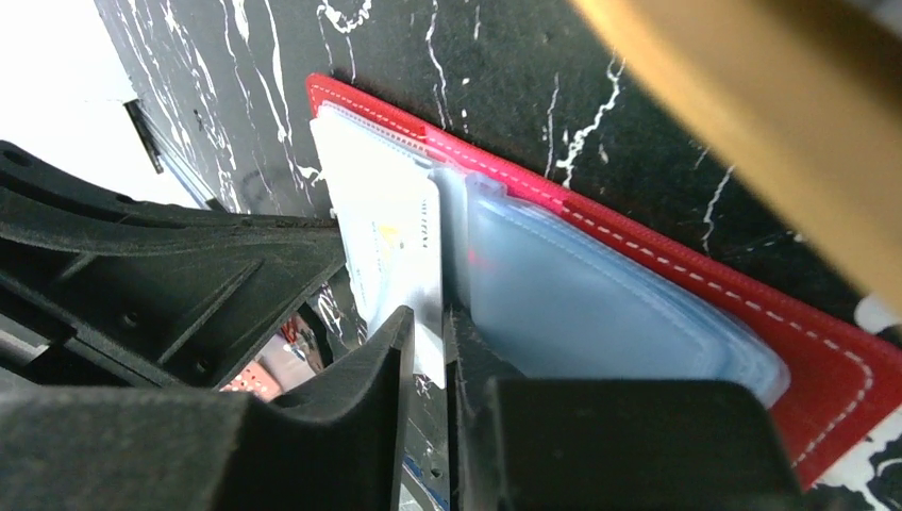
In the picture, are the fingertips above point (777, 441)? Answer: yes
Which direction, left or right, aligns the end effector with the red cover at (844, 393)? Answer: right
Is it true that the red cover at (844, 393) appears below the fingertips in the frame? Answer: yes
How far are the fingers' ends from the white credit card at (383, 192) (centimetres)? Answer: 4.2
